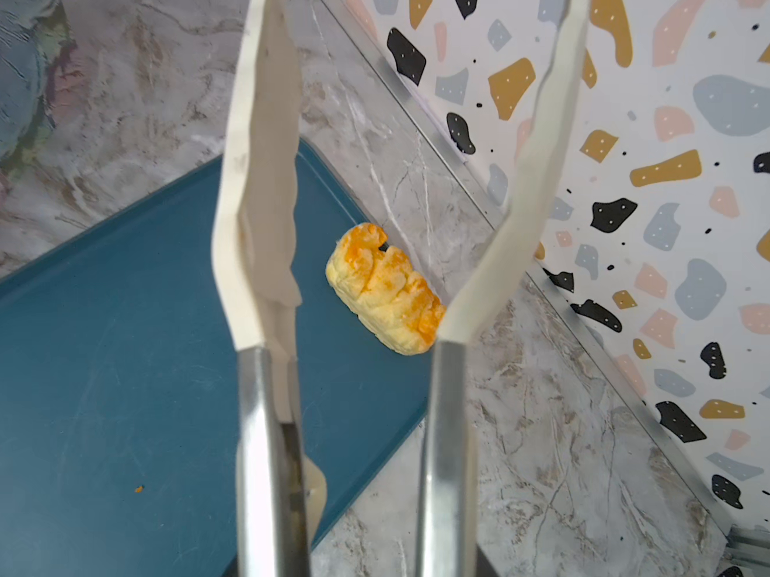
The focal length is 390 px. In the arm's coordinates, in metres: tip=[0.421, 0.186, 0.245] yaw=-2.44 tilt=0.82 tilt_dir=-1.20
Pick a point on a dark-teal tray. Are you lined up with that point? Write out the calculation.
Dark-teal tray: pixel (49, 365)
Where the gripper would land if it went straight down: (362, 542)
Offset right in the picture ~ -0.147 m
Offset up in the picture ~ 0.069 m
Picture right, in the arm's axes = (cos(yaw), sin(yaw)) = (cos(-2.44), sin(-2.44)) = (-0.764, -0.645)
Picture up, in the arm's axes = (-sin(yaw), cos(yaw)) = (0.645, -0.764)
Move = offset right * picture right + offset up * picture up = -0.147 * (-0.764, -0.645) + 0.069 * (0.645, -0.764) = (0.157, 0.042) m
Target = tip + move = (0.421, 0.186) + (0.157, 0.042) = (0.578, 0.228) m
Distance to move = sqrt(0.157**2 + 0.042**2) = 0.163 m
Lined up (within 0.02 m)? 0.163 >= 0.02, so no
